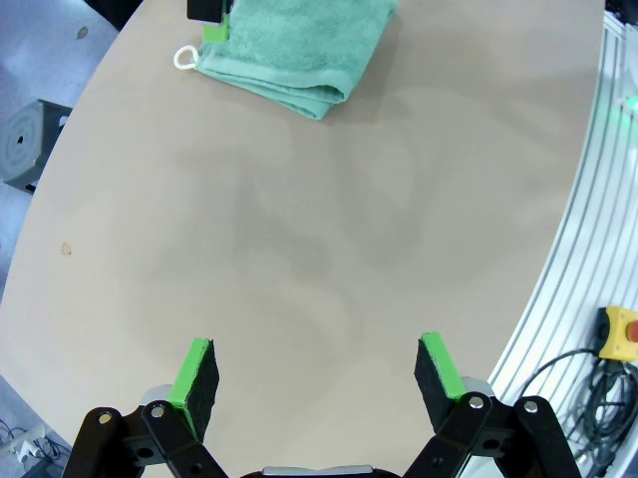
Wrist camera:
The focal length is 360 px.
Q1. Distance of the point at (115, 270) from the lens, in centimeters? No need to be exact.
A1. 36

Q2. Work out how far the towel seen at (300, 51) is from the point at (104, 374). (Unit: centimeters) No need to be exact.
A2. 43

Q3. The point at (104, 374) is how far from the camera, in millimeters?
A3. 355

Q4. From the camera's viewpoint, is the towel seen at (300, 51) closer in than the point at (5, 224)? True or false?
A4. true

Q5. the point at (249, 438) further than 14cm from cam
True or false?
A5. true

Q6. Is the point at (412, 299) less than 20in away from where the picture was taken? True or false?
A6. true

